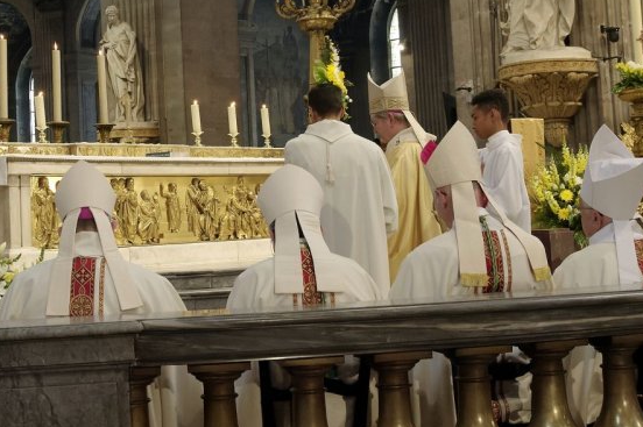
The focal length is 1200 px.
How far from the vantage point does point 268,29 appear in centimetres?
3081

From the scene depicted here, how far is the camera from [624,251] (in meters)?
4.23

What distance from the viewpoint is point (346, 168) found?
6.44 meters

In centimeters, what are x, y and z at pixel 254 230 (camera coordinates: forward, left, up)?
(1157, 65, -17)

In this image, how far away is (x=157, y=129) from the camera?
639 inches

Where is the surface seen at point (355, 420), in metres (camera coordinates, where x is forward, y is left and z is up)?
(3.46, -0.09, -0.58)

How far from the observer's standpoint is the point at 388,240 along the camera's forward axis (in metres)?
7.35

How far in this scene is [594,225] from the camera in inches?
175

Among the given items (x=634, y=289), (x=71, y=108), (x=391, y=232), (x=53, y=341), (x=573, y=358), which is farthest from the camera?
(x=71, y=108)

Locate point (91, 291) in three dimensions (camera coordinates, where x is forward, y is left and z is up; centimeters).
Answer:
(394, 76, -26)

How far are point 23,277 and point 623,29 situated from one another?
24.4 feet

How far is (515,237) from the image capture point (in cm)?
457

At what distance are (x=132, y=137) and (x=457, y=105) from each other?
6.26 metres

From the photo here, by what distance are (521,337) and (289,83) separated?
1122 inches

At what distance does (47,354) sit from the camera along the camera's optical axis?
276cm

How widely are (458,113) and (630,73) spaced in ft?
8.26

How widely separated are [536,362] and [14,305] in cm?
180

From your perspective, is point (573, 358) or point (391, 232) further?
point (391, 232)

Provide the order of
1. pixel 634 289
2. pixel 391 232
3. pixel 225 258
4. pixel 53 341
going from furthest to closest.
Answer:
1. pixel 225 258
2. pixel 391 232
3. pixel 634 289
4. pixel 53 341

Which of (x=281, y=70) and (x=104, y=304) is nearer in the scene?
(x=104, y=304)

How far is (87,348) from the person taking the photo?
2.79m

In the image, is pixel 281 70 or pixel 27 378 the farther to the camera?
pixel 281 70

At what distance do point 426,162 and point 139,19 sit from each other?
1252cm
